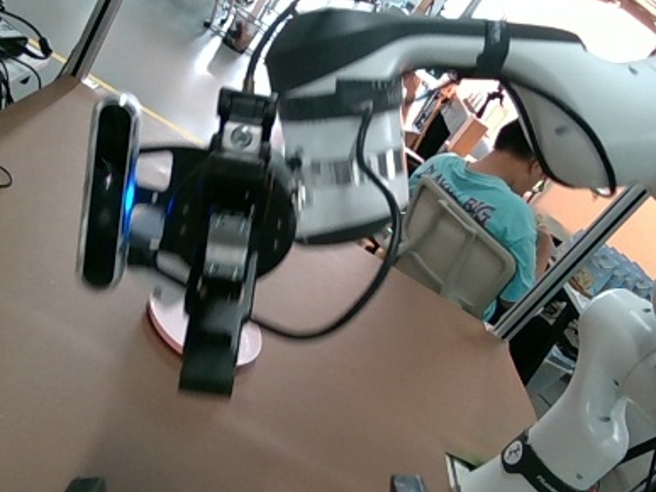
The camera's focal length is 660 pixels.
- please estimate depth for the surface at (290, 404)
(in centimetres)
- The camera is 97.2 centimetres from the surface at (290, 404).
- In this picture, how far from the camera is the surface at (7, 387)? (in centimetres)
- 69.7 centimetres.
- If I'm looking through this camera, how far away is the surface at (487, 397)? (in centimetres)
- Roughly 137.8 centimetres.
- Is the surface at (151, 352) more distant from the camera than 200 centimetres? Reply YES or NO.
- NO
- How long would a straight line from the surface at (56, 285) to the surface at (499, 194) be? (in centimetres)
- roughly 155.2 centimetres
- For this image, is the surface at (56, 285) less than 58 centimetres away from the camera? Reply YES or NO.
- NO
